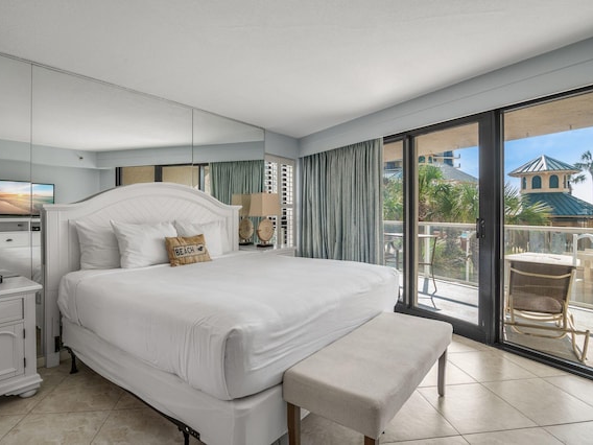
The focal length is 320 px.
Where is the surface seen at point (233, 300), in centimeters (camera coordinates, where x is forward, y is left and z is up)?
(159, 32, -39)

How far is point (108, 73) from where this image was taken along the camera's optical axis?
2.72 m

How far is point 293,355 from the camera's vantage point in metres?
1.53

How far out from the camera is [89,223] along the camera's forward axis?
2.68 metres

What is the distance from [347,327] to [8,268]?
101 inches

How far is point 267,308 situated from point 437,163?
2.80 meters

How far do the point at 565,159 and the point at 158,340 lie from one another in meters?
3.22

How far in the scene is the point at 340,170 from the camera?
4495 mm

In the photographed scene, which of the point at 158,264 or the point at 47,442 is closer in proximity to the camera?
the point at 47,442

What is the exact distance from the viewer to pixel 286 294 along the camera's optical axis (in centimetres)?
176

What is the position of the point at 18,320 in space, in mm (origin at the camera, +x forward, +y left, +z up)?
(1985, 1796, -630)

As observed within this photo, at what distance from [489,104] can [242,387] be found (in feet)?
9.98

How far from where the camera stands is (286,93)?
3291mm

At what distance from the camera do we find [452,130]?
3.34 metres

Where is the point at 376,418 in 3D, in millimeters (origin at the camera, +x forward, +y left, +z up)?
(1227, -303, -748)

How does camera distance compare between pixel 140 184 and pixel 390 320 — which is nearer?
pixel 390 320

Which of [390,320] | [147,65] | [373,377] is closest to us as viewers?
[373,377]

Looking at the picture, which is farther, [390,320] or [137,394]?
[390,320]

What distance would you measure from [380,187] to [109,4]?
314cm

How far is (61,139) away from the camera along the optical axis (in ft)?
8.74

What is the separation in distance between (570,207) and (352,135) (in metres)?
2.47

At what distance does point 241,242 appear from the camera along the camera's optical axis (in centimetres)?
433

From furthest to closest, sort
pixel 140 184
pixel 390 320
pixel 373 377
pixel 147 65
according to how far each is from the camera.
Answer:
pixel 140 184
pixel 147 65
pixel 390 320
pixel 373 377
